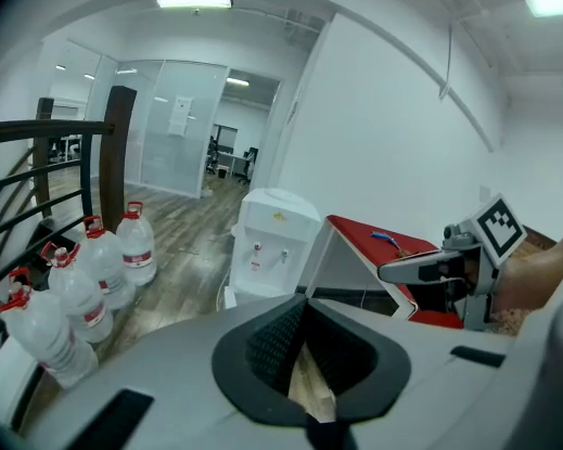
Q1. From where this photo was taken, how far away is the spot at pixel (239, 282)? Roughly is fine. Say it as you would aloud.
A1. seventy centimetres

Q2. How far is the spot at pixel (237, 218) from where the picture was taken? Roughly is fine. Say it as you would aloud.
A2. two hundred forty-six centimetres

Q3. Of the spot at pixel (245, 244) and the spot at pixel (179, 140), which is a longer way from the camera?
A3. the spot at pixel (179, 140)

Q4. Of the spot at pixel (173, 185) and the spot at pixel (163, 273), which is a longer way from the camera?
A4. the spot at pixel (173, 185)

